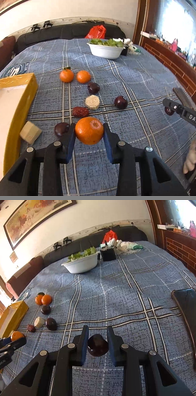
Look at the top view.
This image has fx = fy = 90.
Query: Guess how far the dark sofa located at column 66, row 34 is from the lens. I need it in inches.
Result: approx. 43.0 in
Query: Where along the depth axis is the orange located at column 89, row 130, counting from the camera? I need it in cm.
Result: approx. 9.3 cm
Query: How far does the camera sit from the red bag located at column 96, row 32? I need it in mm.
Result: approx. 869 mm
